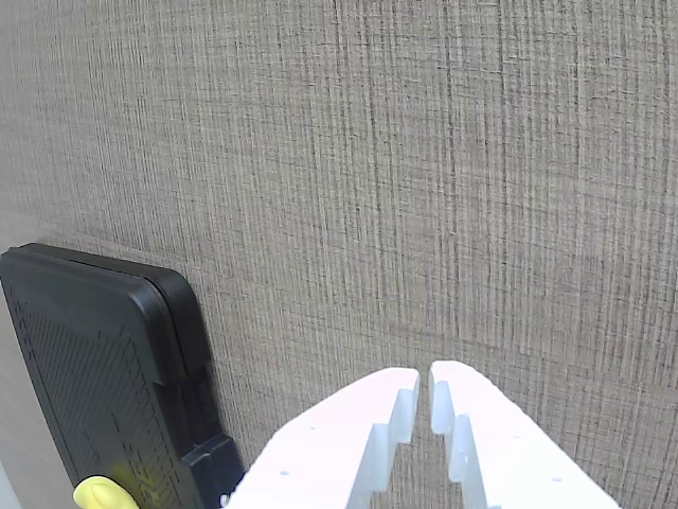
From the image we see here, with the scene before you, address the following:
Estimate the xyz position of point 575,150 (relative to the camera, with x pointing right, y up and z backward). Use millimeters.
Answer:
(32, 17, -90)

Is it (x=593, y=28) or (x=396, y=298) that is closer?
(x=593, y=28)

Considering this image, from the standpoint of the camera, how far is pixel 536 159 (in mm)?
95

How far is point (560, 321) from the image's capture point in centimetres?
10.2

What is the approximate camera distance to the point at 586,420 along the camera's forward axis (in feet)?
0.348

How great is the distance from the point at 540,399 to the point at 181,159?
4.09 inches

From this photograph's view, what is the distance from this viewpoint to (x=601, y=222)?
0.092m

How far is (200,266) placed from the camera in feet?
0.497

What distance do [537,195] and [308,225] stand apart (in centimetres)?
5.2

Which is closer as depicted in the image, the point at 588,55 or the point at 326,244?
the point at 588,55

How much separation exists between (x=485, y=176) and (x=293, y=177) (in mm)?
44

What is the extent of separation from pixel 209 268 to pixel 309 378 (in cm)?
3.9

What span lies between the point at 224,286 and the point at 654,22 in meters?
0.121

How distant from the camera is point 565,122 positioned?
89 mm

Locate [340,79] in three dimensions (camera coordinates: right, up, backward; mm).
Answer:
(-8, 34, -109)

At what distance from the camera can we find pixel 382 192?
0.114m

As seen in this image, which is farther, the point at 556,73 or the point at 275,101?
the point at 275,101

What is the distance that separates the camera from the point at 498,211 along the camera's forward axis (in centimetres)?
10.2

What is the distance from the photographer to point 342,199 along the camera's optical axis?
0.392ft

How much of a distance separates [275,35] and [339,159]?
0.099 ft

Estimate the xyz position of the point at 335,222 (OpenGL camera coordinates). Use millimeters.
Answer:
(-10, 6, -122)
